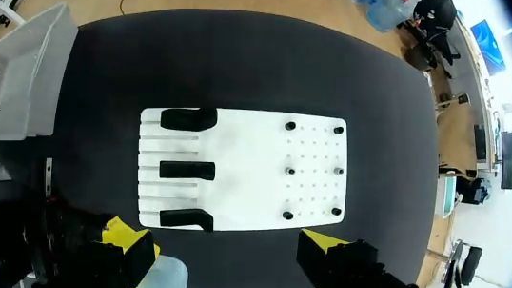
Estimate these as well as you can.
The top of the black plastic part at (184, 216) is 4.7cm above the table.
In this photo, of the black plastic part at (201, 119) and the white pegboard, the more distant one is the white pegboard.
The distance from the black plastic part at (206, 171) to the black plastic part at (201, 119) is 5.8cm.
